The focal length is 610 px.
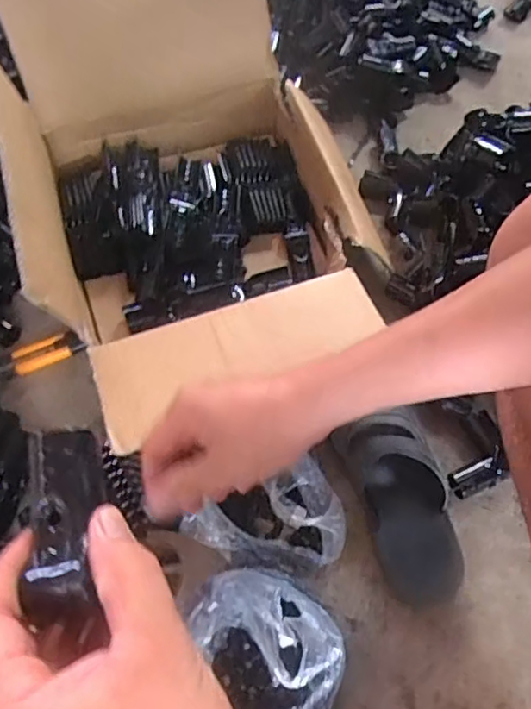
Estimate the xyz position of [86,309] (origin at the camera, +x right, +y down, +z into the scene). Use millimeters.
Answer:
(-227, -58, 783)

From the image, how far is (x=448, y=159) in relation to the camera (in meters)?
0.81

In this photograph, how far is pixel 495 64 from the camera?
1.00 meters

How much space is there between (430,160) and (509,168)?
16.0 cm

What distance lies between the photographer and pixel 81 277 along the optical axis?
0.80 m

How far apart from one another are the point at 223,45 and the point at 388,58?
30.3 centimetres

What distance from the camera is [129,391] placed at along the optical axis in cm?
61.3

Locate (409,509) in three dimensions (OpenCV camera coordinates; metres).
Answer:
(0.157, 0.169, 0.656)

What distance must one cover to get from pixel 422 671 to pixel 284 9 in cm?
97.3

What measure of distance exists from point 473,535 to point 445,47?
2.574 ft

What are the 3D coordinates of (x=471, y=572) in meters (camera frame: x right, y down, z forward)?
(0.228, 0.241, 0.660)

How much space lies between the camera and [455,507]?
2.239 feet

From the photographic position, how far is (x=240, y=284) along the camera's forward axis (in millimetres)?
772

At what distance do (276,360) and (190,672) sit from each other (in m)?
0.40

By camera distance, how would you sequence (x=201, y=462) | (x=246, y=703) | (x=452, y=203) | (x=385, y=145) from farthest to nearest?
(x=385, y=145)
(x=452, y=203)
(x=246, y=703)
(x=201, y=462)

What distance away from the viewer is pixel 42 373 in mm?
797

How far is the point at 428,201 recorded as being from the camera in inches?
31.51

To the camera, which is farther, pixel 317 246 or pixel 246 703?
pixel 317 246

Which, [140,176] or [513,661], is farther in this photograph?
[140,176]

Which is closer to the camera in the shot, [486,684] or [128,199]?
[486,684]

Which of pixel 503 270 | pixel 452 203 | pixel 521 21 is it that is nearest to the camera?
pixel 503 270

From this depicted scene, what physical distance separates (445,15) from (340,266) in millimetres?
636

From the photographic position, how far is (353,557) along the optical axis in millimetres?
660
